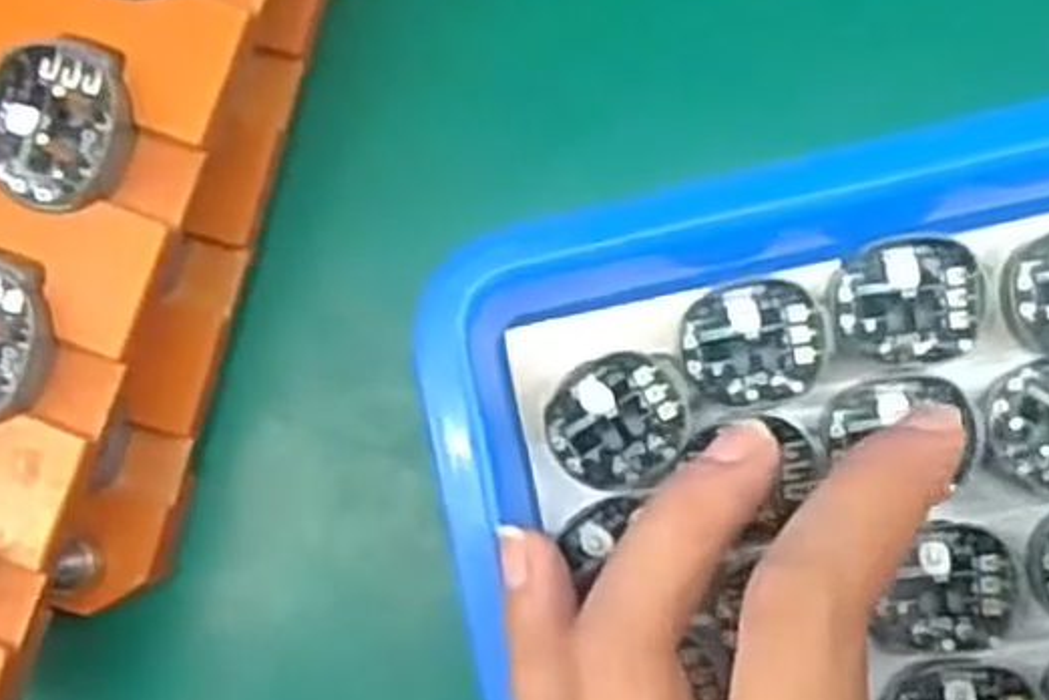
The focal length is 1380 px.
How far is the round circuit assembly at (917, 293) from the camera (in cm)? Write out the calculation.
Opposite edges: (829, 299), (986, 299)
Actual size ≈ 3.0 cm
Size in the image = 986 - 829 = 157 px
Distance = focal length * actual size / size in the image = 1380 * 3.0 / 157 = 26.4 cm
